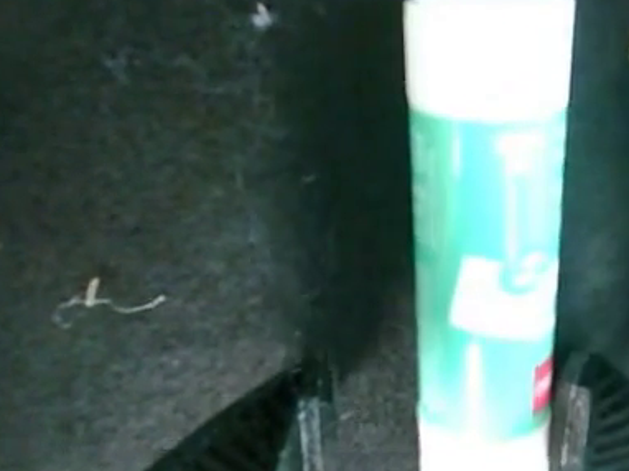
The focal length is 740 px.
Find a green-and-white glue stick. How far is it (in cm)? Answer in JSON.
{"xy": [488, 50], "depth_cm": 9.3}
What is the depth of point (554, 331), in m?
0.128
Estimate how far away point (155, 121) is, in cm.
11.0
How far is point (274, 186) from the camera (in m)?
0.115
